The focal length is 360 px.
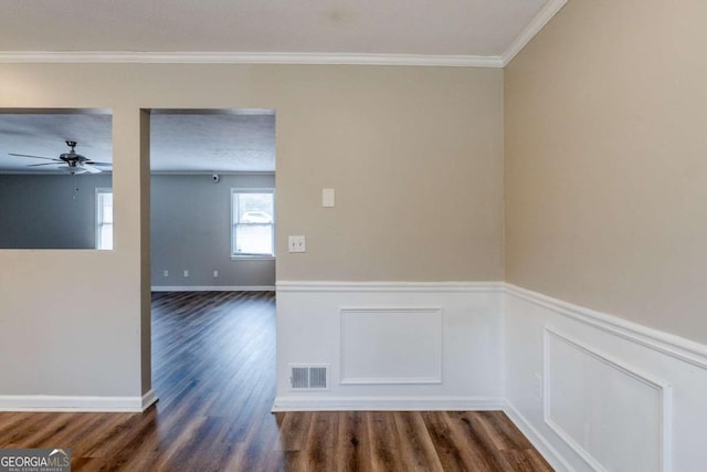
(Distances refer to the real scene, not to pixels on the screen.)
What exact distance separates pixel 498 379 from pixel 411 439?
775 millimetres

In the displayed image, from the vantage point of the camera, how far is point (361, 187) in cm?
244

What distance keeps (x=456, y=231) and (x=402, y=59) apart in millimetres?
1210

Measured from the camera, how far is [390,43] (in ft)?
7.38

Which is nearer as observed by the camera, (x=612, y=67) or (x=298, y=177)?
(x=612, y=67)

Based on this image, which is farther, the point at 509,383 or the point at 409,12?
the point at 509,383

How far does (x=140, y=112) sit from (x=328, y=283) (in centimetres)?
171

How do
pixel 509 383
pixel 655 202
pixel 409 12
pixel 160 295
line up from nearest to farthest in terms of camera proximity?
pixel 655 202 → pixel 409 12 → pixel 509 383 → pixel 160 295

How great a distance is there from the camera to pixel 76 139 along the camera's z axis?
4711mm

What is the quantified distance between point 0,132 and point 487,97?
18.3 feet

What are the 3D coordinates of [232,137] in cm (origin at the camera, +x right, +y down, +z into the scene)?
(-156, -127, 467)

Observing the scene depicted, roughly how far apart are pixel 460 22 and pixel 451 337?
193 cm

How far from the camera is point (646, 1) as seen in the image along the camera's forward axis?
1290 millimetres

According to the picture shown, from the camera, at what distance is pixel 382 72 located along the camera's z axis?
8.00 ft

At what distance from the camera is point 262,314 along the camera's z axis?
5.45 m

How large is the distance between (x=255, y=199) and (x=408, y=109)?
5.59m

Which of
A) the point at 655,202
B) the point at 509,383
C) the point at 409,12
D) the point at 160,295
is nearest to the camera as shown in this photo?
the point at 655,202

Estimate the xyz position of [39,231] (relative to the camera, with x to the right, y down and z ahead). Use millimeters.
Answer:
(-6626, -93, 7621)

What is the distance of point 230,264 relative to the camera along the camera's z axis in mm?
7527

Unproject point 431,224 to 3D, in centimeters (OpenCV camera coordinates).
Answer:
(53, -7, 245)

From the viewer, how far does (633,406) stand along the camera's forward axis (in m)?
1.37

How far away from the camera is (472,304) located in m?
2.46

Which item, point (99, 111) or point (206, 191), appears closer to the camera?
point (99, 111)
